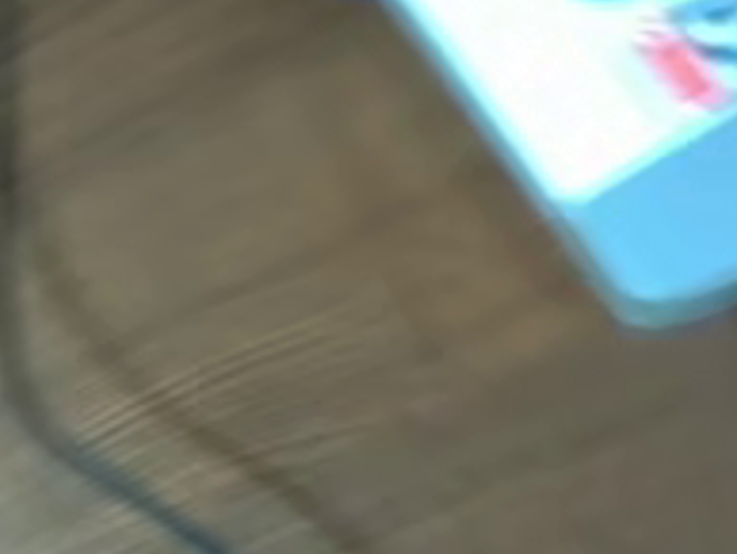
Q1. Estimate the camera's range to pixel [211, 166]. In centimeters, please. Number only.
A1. 34.2

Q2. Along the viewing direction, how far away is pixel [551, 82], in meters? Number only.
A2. 0.307

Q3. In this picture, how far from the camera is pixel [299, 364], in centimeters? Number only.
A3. 32.3

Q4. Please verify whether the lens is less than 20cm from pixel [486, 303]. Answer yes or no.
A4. No

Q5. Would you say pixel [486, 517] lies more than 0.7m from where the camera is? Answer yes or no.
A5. No

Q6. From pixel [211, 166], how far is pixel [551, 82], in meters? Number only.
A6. 0.091

